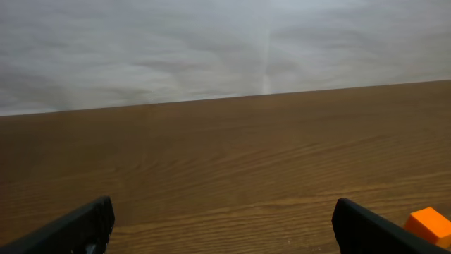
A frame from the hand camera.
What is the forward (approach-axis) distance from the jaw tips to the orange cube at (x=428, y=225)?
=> 8.5 cm
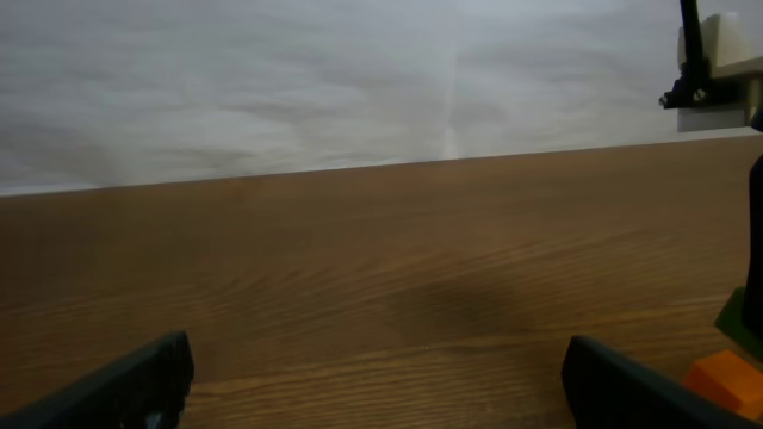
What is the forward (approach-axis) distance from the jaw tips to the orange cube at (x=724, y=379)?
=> 8.7 cm
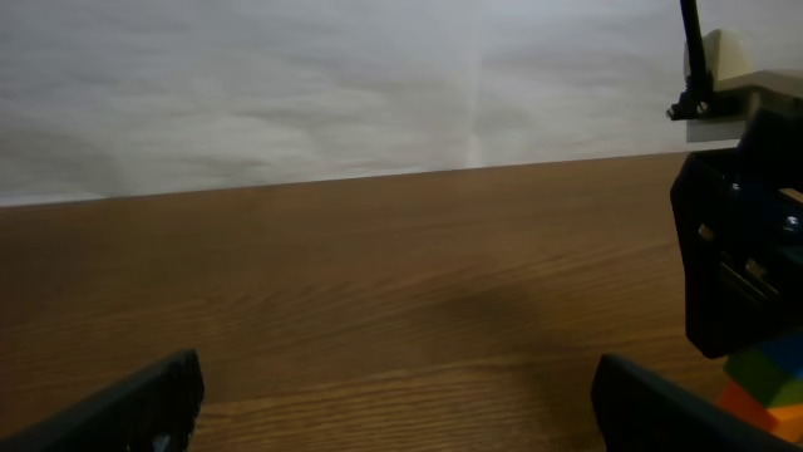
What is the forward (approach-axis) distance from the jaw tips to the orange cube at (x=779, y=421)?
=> 7.7 cm
